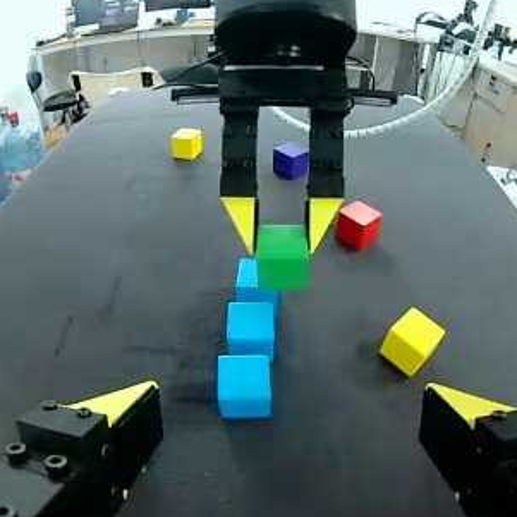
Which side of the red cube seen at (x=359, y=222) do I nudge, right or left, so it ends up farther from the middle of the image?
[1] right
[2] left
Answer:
2
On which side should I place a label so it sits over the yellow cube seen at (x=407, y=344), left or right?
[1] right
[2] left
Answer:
1
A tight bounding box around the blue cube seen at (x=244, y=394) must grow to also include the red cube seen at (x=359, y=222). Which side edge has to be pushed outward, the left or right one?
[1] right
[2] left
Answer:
1
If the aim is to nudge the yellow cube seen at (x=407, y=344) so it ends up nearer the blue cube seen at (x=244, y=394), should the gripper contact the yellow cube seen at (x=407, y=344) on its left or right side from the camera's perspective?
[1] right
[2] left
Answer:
1
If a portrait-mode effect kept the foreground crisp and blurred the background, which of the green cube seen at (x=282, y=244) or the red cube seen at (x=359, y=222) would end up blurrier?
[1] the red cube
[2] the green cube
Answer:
1
